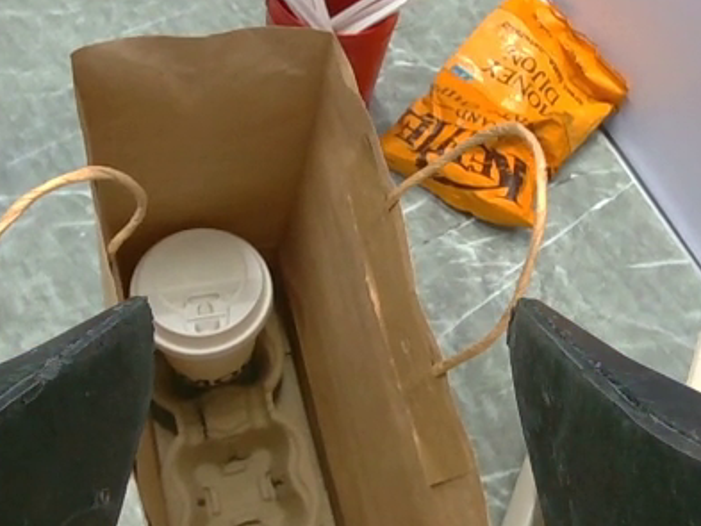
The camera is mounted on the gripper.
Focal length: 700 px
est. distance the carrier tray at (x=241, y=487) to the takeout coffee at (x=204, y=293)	0.168 m
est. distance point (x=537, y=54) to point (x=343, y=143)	0.421 m
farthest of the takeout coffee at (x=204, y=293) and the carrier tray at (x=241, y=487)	The carrier tray
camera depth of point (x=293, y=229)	0.500 m
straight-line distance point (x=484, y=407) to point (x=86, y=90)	0.411 m
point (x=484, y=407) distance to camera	0.587 m
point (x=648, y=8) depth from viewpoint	0.612 m
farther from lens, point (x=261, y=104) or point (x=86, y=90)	Point (x=261, y=104)
